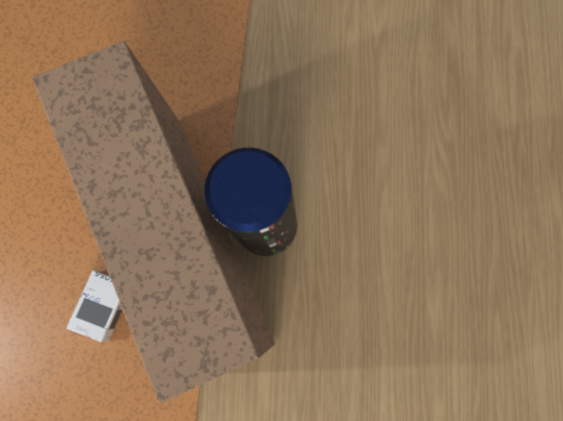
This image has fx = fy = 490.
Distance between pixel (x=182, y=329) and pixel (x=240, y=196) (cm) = 8.4
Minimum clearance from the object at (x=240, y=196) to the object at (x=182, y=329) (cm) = 0.6
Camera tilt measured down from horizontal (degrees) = 77
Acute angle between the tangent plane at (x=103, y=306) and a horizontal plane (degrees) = 0
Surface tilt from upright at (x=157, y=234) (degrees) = 90
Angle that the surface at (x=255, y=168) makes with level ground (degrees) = 0
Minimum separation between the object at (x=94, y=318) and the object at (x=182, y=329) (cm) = 2.9
